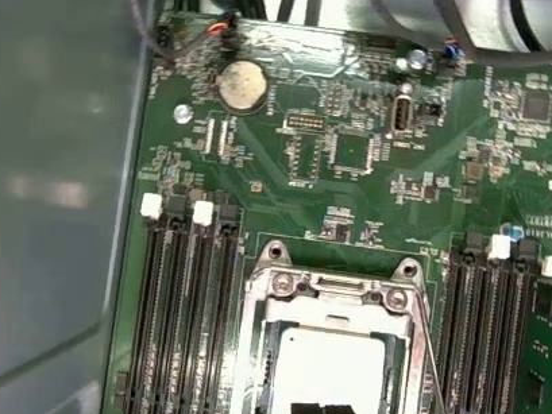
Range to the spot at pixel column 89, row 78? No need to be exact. 17 cm
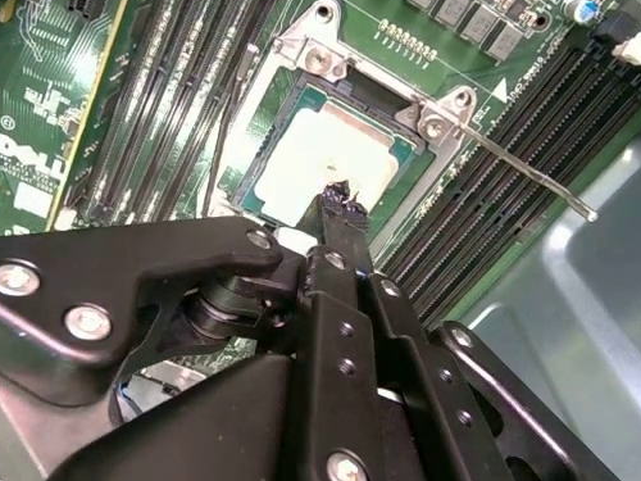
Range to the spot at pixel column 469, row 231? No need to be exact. 21 cm
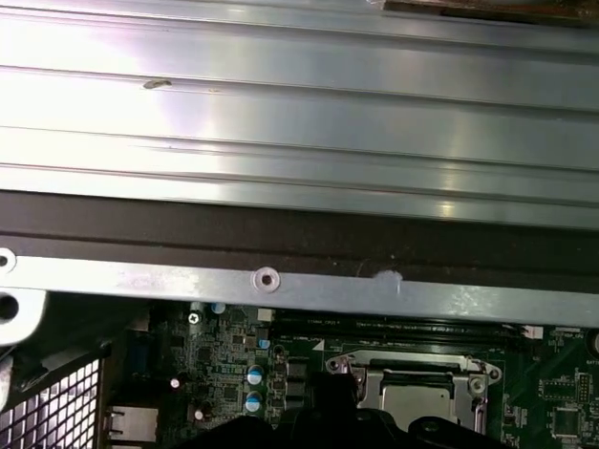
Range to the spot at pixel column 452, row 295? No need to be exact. 7 cm
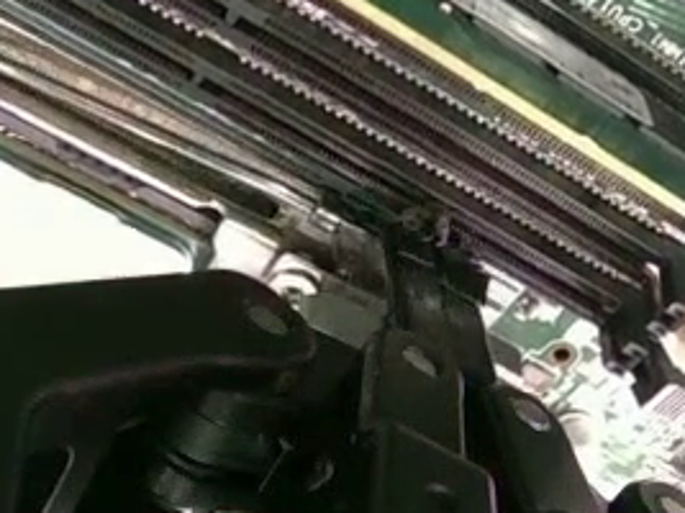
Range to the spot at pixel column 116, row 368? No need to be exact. 9 cm
